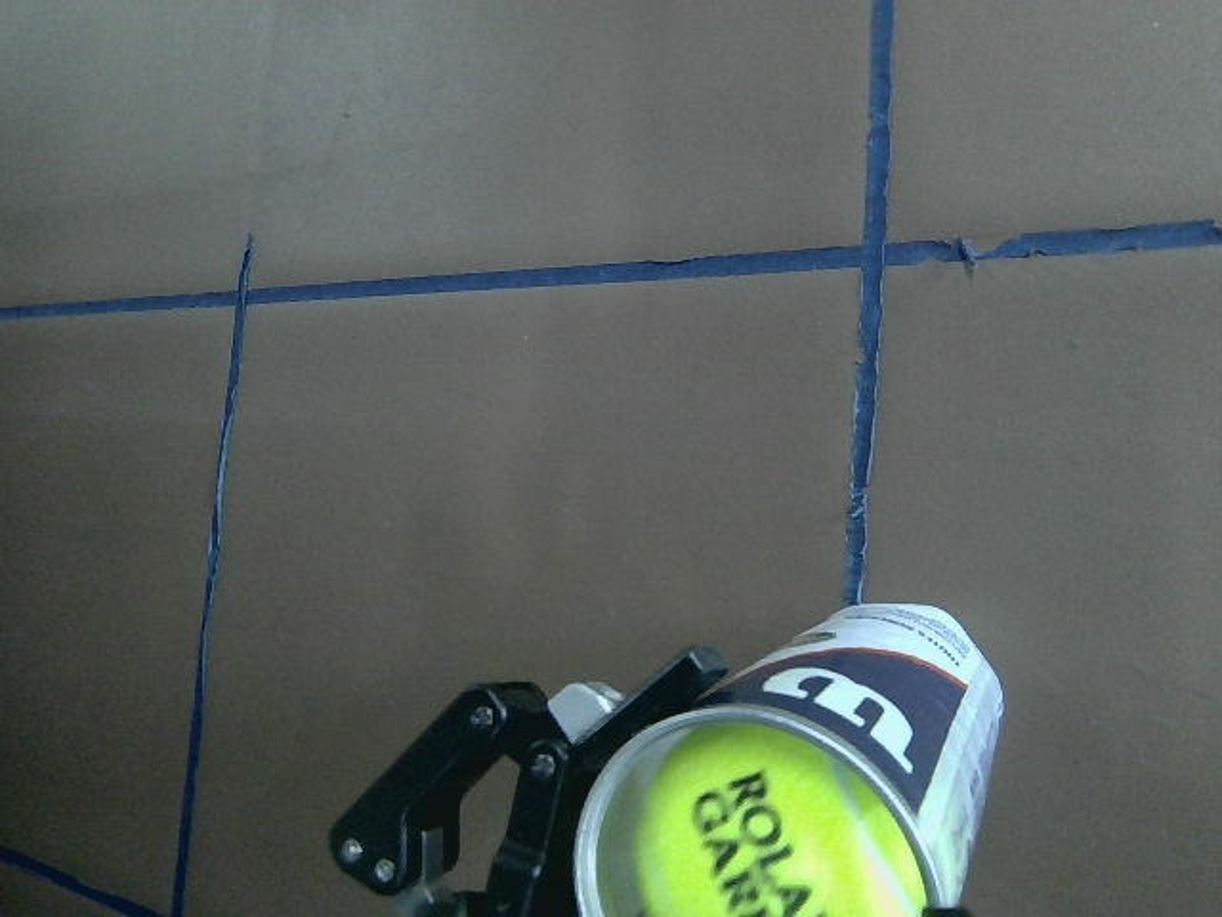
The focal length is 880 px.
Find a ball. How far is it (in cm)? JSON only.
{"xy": [757, 826], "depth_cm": 15.6}
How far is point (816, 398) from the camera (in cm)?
39.1
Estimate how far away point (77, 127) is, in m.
0.67
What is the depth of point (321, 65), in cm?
55.1
